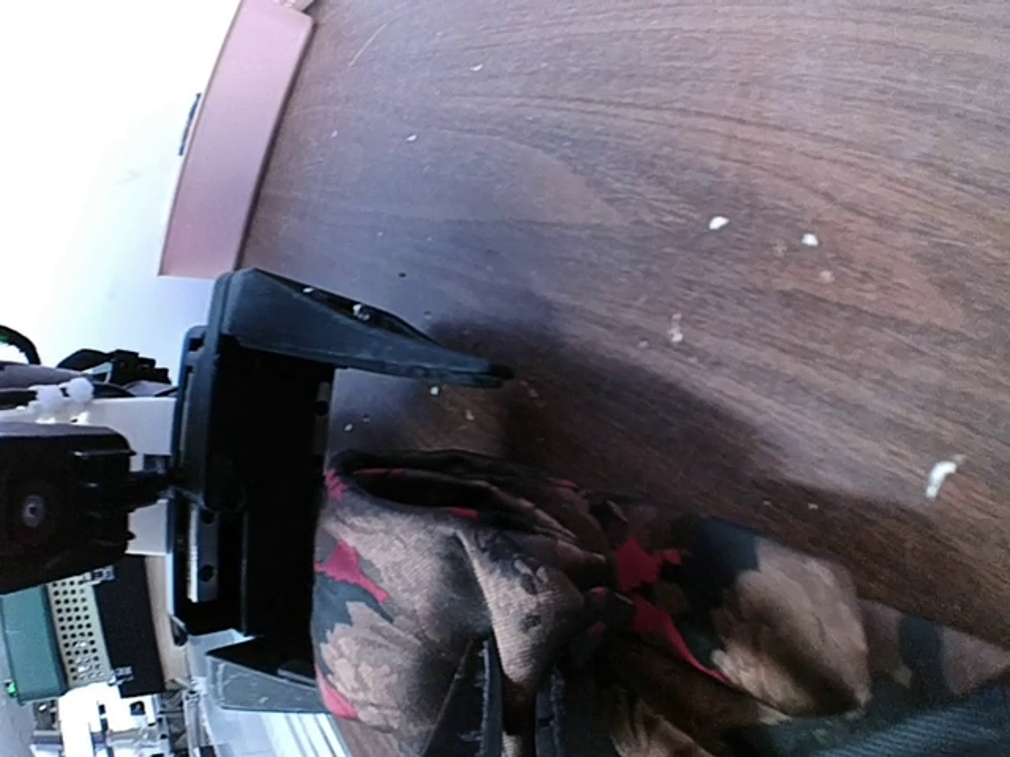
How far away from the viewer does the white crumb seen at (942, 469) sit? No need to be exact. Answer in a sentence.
Along the camera's viewing axis, the white crumb seen at (942, 469) is 7 centimetres out.
